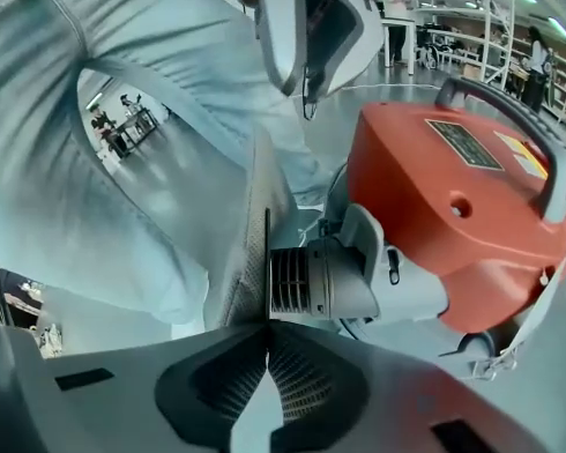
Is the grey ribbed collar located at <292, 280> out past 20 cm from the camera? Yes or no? no
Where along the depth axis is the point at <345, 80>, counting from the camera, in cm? 9.0 cm
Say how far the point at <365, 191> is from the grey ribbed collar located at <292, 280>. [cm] 8.4 cm
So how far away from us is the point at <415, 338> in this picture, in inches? 4.2 in
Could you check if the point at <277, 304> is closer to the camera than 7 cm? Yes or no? no
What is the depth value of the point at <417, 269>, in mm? 89 mm
